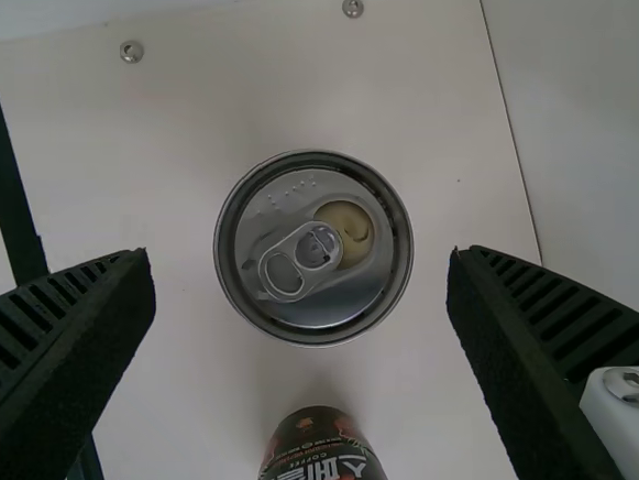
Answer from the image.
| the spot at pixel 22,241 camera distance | 25.6 cm |
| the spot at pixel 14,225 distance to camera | 25.5 cm |
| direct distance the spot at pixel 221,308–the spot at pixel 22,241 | 12.2 cm |
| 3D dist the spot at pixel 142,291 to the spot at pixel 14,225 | 19.9 cm |
